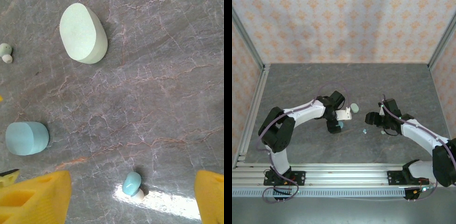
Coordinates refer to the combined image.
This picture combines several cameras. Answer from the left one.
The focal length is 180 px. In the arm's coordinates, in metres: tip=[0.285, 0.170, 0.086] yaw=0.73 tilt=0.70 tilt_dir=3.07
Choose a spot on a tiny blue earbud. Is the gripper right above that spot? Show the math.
Tiny blue earbud: pixel (132, 184)
Spot straight below the gripper: (174, 154)
Error right in the image: about -0.033 m
Error up in the image: about -0.028 m
Image right, in the arm's axes = (cos(yaw), sin(yaw)) = (cos(0.73), sin(0.73)) = (0.745, 0.667)
Image up, in the arm's axes = (-sin(yaw), cos(yaw)) = (-0.667, 0.745)
Move = error right * image right + error up * image up = -0.033 * (0.745, 0.667) + (-0.028) * (-0.667, 0.745) = (-0.006, -0.043) m
Goal = tip + move = (0.285, 0.170) + (-0.006, -0.043) = (0.279, 0.127) m
Length of the move = sqrt((-0.006)^2 + (-0.043)^2) = 0.043 m
Lined up (within 0.02 m)? 0.043 >= 0.02, so no
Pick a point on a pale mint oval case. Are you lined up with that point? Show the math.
Pale mint oval case: pixel (83, 32)
Spot straight below the gripper: (174, 154)
Error right in the image: about -0.076 m
Error up in the image: about 0.110 m
Image right, in the arm's axes = (cos(yaw), sin(yaw)) = (cos(0.73), sin(0.73)) = (0.745, 0.667)
Image up, in the arm's axes = (-sin(yaw), cos(yaw)) = (-0.667, 0.745)
Move = error right * image right + error up * image up = -0.076 * (0.745, 0.667) + 0.110 * (-0.667, 0.745) = (-0.130, 0.031) m
Goal = tip + move = (0.285, 0.170) + (-0.130, 0.031) = (0.155, 0.201) m
Length of the move = sqrt((-0.130)^2 + 0.031^2) = 0.134 m
Lined up (within 0.02 m)? 0.134 >= 0.02, so no
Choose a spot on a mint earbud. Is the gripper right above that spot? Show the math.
Mint earbud: pixel (4, 50)
Spot straight below the gripper: (174, 154)
Error right in the image: about -0.239 m
Error up in the image: about 0.126 m
Image right, in the arm's axes = (cos(yaw), sin(yaw)) = (cos(0.73), sin(0.73)) = (0.745, 0.667)
Image up, in the arm's axes = (-sin(yaw), cos(yaw)) = (-0.667, 0.745)
Move = error right * image right + error up * image up = -0.239 * (0.745, 0.667) + 0.126 * (-0.667, 0.745) = (-0.262, -0.066) m
Goal = tip + move = (0.285, 0.170) + (-0.262, -0.066) = (0.023, 0.104) m
Length of the move = sqrt((-0.262)^2 + (-0.066)^2) = 0.270 m
Lined up (within 0.02 m)? 0.270 >= 0.02, so no
